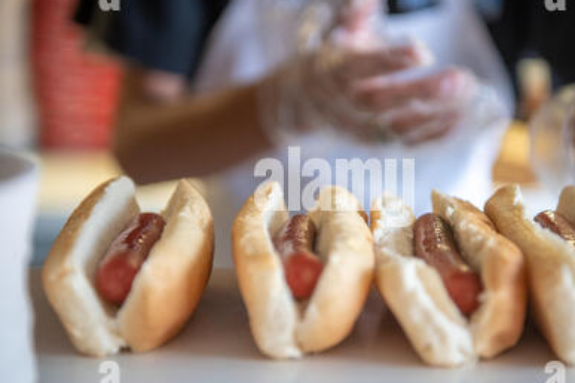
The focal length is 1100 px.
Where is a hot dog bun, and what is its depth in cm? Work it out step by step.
Position in the image: (152, 282)
Opposite edges: (66, 328), (204, 201)
Size in pixels = √((204 − 66)² + (328 − 201)²) = 188 px
Real size ≈ 9.6 cm
Depth = focal length × real size ÷ size in pixels = 1100 × 9.6 ÷ 188 = 56.2 cm
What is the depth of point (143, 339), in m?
0.553
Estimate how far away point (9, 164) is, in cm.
48.3
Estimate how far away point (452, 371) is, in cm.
54.2
